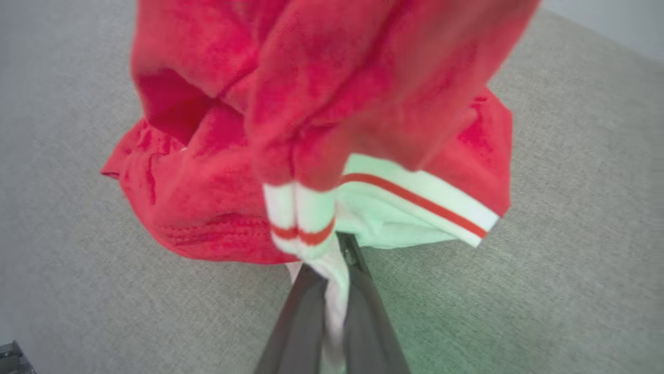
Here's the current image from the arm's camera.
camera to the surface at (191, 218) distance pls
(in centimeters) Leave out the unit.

8.5

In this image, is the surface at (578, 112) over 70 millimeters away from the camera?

yep

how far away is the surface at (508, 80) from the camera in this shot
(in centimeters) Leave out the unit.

17.4

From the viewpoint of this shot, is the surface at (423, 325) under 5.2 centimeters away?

nope

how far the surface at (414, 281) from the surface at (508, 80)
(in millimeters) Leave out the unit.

154

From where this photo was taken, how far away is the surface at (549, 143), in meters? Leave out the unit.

0.151

